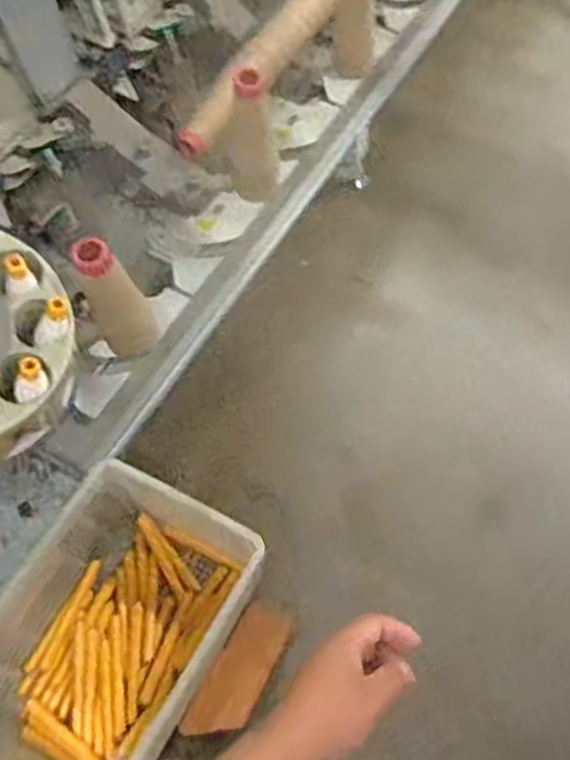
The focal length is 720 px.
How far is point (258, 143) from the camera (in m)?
1.01
